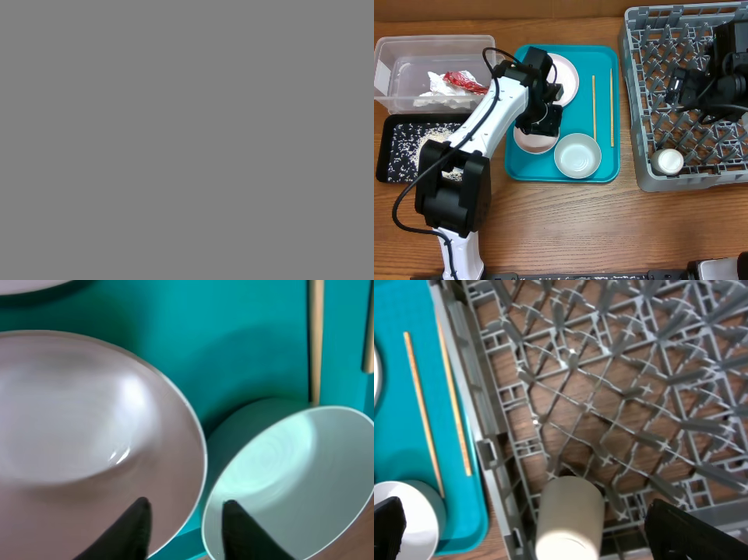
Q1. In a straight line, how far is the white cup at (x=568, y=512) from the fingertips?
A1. approximately 15.4 cm

